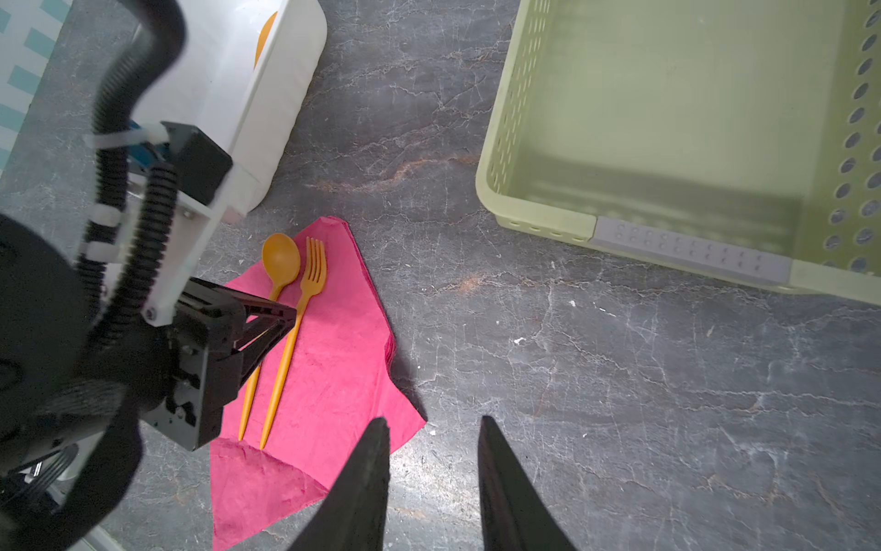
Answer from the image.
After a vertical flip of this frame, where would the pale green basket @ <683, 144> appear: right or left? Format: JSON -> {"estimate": "right"}
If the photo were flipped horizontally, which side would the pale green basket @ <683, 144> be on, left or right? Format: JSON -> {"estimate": "left"}
